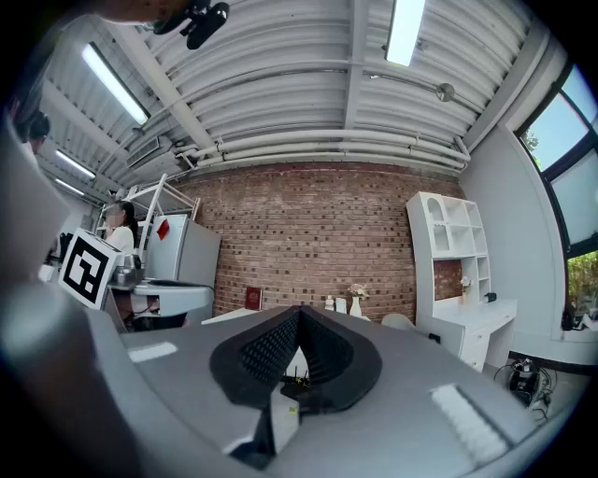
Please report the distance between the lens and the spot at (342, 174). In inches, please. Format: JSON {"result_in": 62.5}
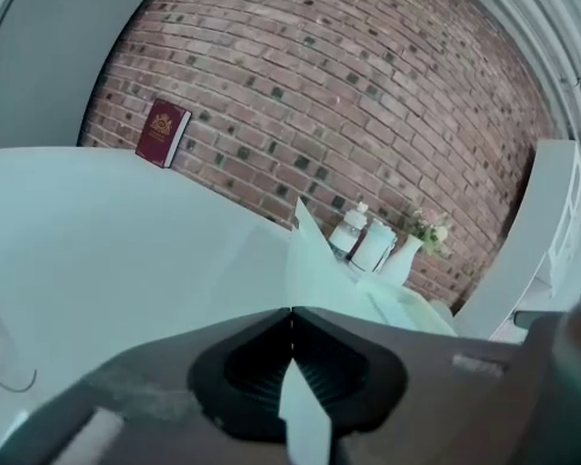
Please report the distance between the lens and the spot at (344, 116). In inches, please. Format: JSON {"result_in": 19.8}
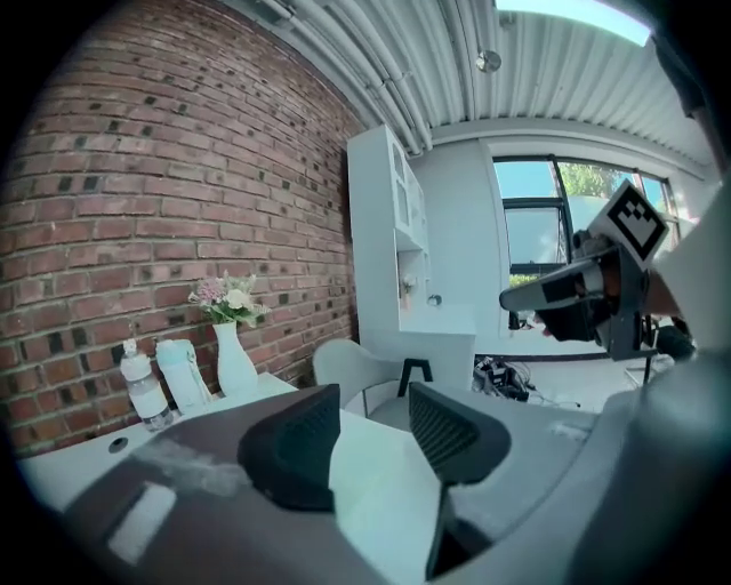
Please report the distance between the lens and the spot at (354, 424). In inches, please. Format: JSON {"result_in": 11.7}
